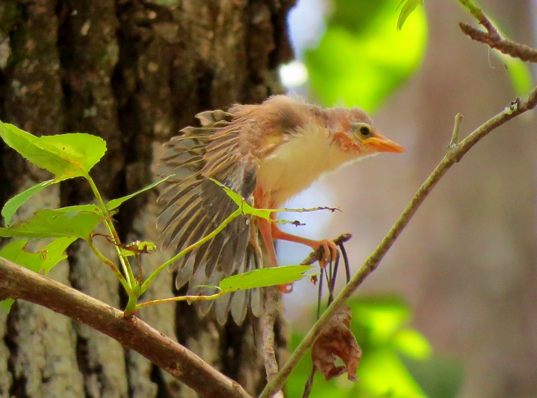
Give me the depth of the spot at pixel (34, 337). Use mm. Tell me briefly.
Answer:
Looks like 499 millimetres.
Tell me the distance between the camera and the green leaf @ (265, 277). Use mm. Tell me briefly.
Answer:
About 354 millimetres.
Give me the range from the camera to the plant stem @ (112, 233). Use mm. Tell me briefly.
Answer:
Depth: 362 millimetres.
Could you work out the distance between the green leaf @ (265, 277) and the spot at pixel (34, 337)? Use mm. Tell me briefly.
Answer:
It comes to 190 millimetres.
What's the distance to the spot at pixel (78, 300) from the camera position? Use mm. Tell me briefly.
Answer:
Depth: 353 millimetres.
Calculate the distance from the spot at pixel (3, 78) to the plant stem @ (112, 233). Use mm. Tell me briefly.
Answer:
About 194 millimetres.
Is the spot at pixel (39, 95) less than 400 millimetres from the camera?
Answer:
no
